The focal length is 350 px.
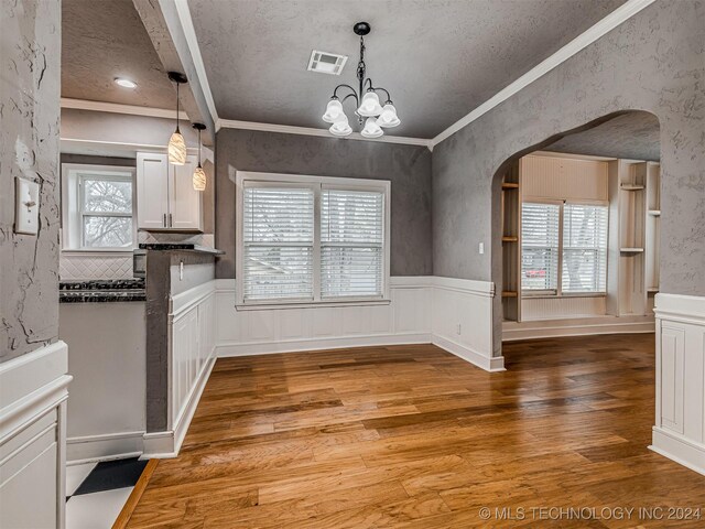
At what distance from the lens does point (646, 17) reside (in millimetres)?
2119

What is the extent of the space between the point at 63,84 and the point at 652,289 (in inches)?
311

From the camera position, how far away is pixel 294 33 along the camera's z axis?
252 centimetres

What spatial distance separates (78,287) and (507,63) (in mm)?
3483

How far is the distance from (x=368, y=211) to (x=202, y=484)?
3.45 meters

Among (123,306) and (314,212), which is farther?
(314,212)

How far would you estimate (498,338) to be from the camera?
12.0ft

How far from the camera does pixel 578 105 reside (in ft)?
8.53

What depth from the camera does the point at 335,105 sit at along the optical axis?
2525 mm

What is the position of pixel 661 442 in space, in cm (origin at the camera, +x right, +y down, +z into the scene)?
(184, 106, 208)

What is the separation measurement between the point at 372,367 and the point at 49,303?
10.3 ft

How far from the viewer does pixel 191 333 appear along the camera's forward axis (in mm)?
2639

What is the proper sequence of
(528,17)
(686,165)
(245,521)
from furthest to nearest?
(528,17)
(686,165)
(245,521)

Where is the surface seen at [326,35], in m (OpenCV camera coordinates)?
(-0.19, -1.66, 2.53)

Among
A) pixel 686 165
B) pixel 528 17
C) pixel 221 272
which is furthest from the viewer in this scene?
pixel 221 272

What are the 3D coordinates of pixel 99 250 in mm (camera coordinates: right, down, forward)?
(-2899, -158, 4004)

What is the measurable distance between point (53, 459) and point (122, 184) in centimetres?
412

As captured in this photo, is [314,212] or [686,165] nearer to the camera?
[686,165]

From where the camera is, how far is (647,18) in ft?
6.93

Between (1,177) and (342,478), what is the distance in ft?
6.08

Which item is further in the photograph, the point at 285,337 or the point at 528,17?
the point at 285,337

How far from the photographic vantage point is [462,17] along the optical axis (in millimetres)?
2336

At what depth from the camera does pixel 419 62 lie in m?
2.86
